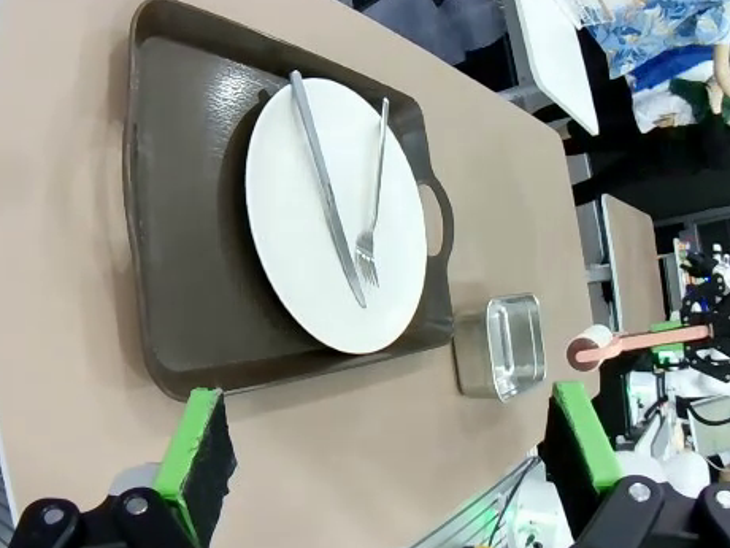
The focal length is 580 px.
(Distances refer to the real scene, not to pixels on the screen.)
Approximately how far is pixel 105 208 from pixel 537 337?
62.5 centimetres

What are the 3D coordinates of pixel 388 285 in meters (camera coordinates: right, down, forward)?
(0.023, 0.011, 0.568)

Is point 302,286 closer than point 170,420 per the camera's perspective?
No

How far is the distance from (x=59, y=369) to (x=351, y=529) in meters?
0.306

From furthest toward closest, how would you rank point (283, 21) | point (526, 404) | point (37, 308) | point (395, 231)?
1. point (526, 404)
2. point (395, 231)
3. point (283, 21)
4. point (37, 308)

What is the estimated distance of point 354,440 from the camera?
20.44 inches

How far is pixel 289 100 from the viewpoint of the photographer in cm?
48.0

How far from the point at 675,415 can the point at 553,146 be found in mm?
1696

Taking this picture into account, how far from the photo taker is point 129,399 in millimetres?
348

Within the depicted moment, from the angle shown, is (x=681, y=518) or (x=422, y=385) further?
(x=422, y=385)

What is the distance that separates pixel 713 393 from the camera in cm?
184.1

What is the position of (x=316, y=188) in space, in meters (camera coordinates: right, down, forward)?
(-0.043, -0.075, 0.502)

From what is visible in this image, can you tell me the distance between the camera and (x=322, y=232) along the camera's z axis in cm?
50.2

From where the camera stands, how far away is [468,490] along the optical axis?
670 millimetres

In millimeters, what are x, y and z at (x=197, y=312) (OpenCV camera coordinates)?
(-119, 28, 400)

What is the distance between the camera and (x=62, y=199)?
326 millimetres

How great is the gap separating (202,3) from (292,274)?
0.240m

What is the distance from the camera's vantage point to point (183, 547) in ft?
0.313

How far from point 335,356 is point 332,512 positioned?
140 millimetres

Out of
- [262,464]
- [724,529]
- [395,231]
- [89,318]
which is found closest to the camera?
[724,529]

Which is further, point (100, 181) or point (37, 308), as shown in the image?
point (100, 181)

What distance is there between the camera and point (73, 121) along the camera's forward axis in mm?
335

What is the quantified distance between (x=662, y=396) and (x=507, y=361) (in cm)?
161.1
